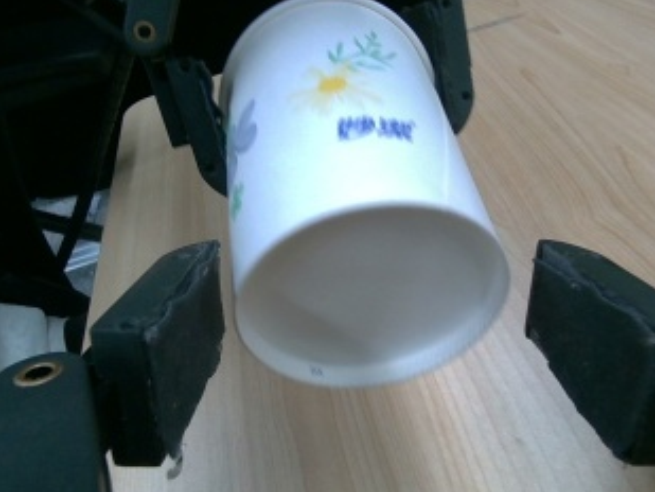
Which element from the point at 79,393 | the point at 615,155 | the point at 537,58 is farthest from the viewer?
the point at 537,58

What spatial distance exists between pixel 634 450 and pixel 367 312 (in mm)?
50

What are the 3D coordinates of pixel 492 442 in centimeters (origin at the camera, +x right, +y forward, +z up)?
(6.9, 19.0, -8.2)

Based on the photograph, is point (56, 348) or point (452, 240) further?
point (56, 348)

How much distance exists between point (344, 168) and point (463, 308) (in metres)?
0.040

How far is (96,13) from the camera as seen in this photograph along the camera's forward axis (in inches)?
4.73

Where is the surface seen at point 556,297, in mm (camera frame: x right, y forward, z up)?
(44, 86, -10)

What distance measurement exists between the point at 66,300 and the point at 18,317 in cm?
5.5

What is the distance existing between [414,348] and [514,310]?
14.7 centimetres

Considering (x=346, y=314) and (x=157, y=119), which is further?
(x=157, y=119)

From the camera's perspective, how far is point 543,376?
204 millimetres

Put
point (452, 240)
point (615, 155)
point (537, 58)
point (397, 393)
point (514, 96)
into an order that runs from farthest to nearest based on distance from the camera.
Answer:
1. point (537, 58)
2. point (514, 96)
3. point (615, 155)
4. point (397, 393)
5. point (452, 240)

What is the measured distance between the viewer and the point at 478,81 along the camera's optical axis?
372mm

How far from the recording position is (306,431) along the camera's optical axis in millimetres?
212

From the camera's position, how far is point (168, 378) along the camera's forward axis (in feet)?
0.238

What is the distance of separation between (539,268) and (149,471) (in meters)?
0.204

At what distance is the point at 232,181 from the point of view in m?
0.104

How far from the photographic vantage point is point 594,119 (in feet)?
1.017

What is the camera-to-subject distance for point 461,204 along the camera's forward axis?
81 mm

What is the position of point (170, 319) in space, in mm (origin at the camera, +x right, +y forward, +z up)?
(-24, 73, -11)

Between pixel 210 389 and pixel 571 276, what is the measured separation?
200 mm

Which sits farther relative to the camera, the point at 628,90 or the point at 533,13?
the point at 533,13

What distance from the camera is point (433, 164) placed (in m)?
0.085
